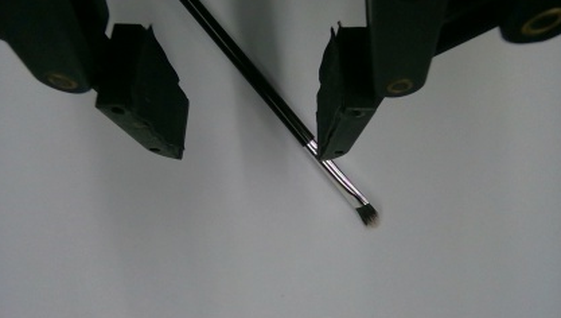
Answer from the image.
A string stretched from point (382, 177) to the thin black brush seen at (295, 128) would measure 49 millimetres.
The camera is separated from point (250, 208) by 147 millimetres.
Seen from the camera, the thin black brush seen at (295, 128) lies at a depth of 142 millimetres.
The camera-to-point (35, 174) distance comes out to 147 millimetres.
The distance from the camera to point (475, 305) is 150 millimetres.
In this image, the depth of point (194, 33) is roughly 139 millimetres.
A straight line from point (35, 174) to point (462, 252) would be 220 millimetres long.
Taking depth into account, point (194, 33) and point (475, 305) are 197 millimetres apart.
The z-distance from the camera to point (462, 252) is 147 millimetres.
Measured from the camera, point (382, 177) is 144 millimetres away.
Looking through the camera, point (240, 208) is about 147 millimetres away.
